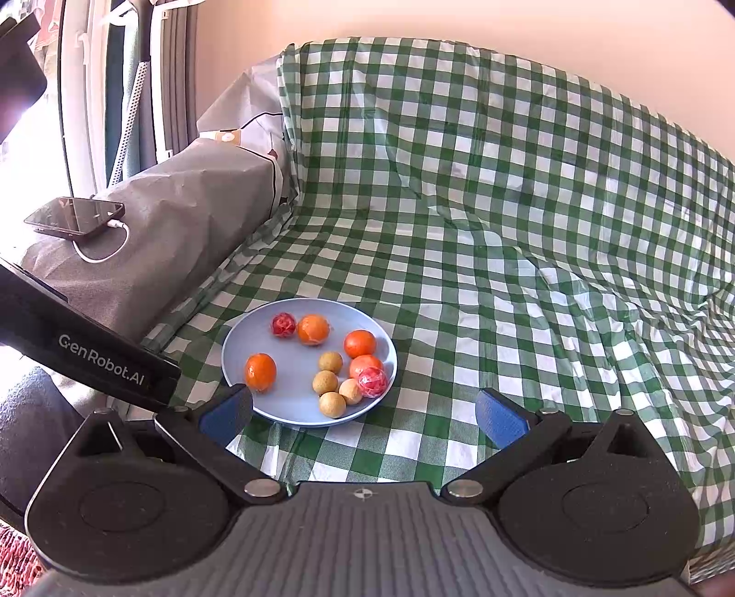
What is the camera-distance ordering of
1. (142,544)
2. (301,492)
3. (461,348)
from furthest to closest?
(461,348) → (301,492) → (142,544)

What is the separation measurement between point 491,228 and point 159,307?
23.52 inches

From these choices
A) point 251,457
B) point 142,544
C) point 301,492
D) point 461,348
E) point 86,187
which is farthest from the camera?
point 86,187

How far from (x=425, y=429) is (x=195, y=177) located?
18.27 inches

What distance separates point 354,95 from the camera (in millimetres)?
643

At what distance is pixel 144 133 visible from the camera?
731 mm

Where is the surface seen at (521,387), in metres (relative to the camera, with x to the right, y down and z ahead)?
(0.198, 0.101, 0.397)

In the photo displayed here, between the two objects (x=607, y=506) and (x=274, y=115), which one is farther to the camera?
(x=274, y=115)

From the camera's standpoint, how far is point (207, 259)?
47.3cm

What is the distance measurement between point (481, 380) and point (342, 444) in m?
0.191

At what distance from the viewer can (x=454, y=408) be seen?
1.192 ft

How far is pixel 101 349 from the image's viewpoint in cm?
10.6

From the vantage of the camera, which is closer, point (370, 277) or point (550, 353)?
point (550, 353)

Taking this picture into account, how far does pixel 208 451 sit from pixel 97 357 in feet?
0.265

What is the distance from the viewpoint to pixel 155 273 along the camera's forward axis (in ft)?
1.160

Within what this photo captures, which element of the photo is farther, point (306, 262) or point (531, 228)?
point (531, 228)

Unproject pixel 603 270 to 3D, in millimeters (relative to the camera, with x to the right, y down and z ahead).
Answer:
(526, -83, 623)

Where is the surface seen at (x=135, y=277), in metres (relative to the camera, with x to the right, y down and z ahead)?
(-0.254, -0.034, 0.318)

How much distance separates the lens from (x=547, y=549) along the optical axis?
0.037 m

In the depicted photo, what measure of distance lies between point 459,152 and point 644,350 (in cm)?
52.7

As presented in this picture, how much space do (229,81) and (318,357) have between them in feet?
3.181

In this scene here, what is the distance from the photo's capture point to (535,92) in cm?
56.5

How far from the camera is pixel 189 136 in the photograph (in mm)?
940
